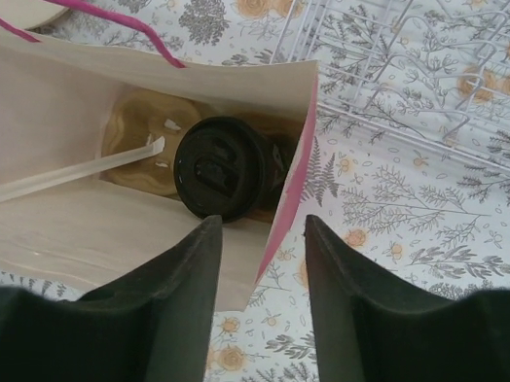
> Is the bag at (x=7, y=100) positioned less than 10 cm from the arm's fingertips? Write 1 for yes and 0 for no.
0
